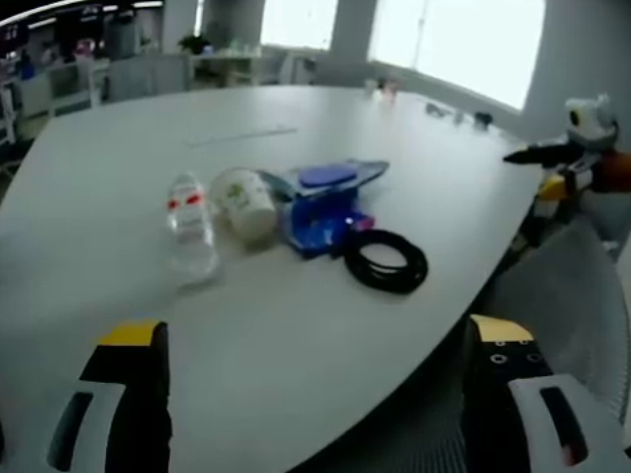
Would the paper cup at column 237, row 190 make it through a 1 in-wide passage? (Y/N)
N

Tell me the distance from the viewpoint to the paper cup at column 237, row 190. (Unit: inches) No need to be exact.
13 in

